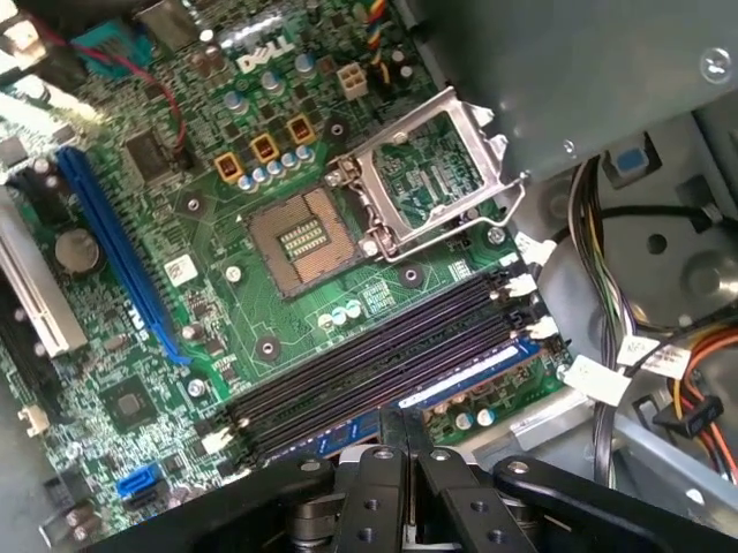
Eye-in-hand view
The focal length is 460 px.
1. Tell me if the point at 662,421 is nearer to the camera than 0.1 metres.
nope
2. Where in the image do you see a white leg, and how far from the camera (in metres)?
no white leg in this image
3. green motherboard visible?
yep
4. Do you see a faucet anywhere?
nope
